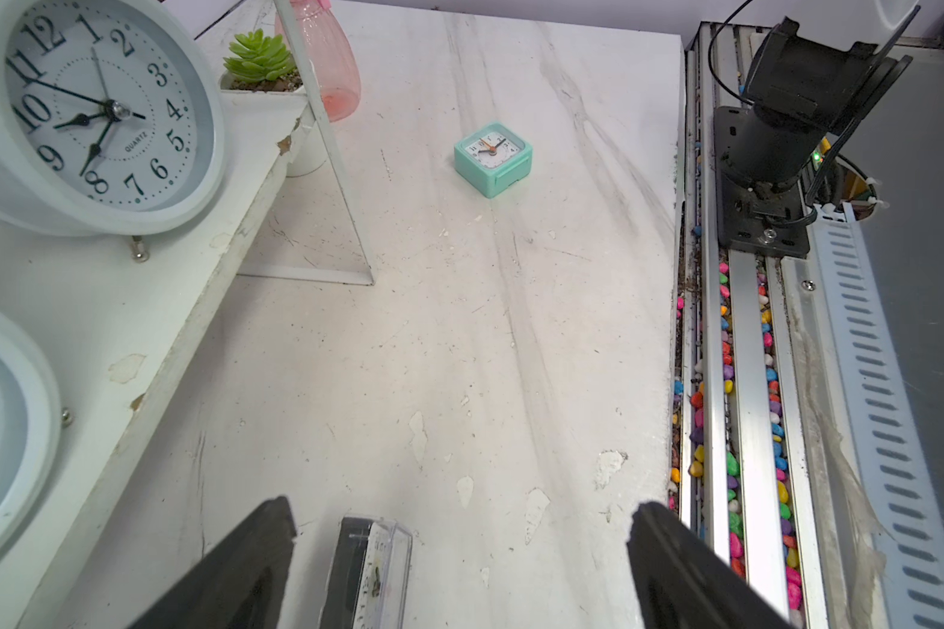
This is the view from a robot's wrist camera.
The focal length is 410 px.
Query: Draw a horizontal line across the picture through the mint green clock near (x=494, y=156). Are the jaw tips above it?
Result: No.
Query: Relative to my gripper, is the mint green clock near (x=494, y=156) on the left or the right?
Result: Right, I think.
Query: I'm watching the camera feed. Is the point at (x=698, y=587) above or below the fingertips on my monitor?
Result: In the image, the point at (x=698, y=587) is below the fingertips.
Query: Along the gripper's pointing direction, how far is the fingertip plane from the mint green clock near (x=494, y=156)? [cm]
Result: 36.7 centimeters forward.
